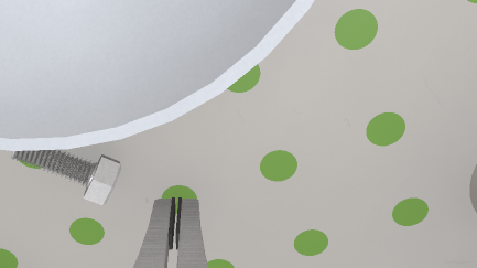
Q1. What distance lies between the bolt and the tips of the gripper, in mm?
A1. approximately 28 mm

Q2. Please say whether point (333, 51) lies to the right of the robot's hand. Return a boolean.
A2. true

Q3. Compute the x-y correction (gripper frame, no approach) needed to point the gripper at point (451, 75). (in mm)
A3. right by 76 mm / up by 41 mm

